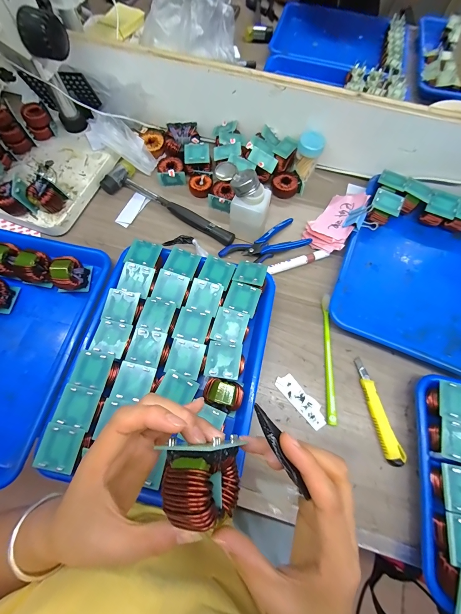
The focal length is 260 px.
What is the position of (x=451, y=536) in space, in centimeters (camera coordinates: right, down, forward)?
(23.9, 24.9, 28.4)

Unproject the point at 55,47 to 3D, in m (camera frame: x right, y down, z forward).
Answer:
(-0.242, -0.360, 0.365)

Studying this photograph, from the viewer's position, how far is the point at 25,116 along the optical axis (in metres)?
0.472

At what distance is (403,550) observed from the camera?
316mm

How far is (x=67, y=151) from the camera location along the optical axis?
19.70 inches

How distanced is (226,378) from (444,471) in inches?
10.95

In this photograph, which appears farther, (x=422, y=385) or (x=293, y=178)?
(x=293, y=178)

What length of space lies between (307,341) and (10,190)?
52.2 centimetres

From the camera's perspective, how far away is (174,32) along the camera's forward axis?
1.618 feet

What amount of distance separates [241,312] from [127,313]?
0.517 ft

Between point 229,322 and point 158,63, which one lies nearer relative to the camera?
point 229,322

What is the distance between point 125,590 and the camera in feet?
0.623

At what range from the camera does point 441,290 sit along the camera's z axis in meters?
0.441

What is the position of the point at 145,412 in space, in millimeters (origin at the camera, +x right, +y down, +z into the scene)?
(-49, 61, 152)

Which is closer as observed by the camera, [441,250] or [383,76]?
[441,250]

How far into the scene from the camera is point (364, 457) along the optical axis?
351 mm

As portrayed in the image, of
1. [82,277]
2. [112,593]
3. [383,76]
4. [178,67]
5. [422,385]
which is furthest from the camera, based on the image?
[383,76]

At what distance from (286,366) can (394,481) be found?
0.196 meters

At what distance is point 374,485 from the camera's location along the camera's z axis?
0.342 m

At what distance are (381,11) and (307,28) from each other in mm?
509

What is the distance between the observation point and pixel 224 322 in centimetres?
36.4

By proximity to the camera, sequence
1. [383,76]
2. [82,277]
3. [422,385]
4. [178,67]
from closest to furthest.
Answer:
[422,385]
[82,277]
[178,67]
[383,76]

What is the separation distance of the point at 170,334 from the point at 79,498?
21.2 cm
